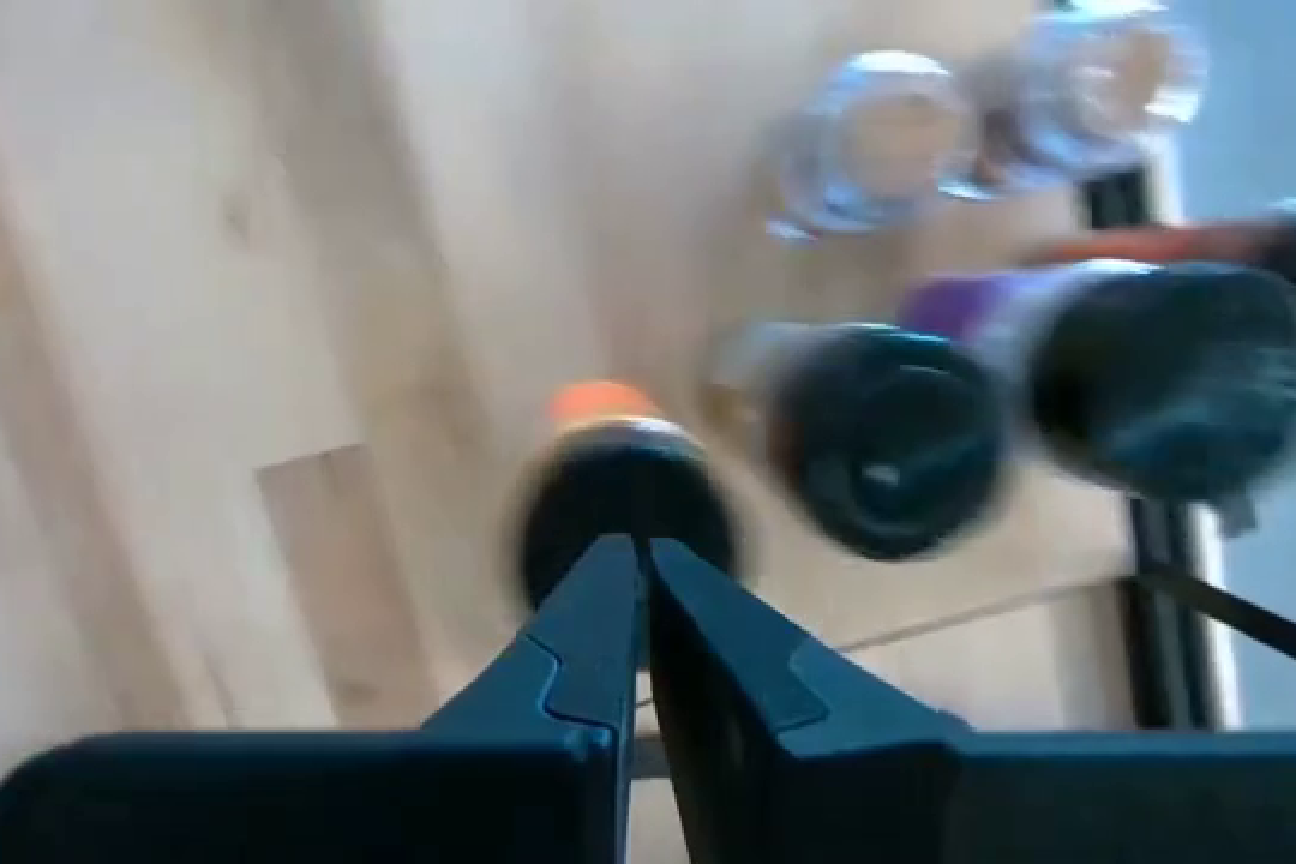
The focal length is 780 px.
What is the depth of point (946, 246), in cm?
23.9
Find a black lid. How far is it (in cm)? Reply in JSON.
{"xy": [886, 433], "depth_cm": 14.3}
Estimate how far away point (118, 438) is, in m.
0.291
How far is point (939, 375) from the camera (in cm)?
14.3
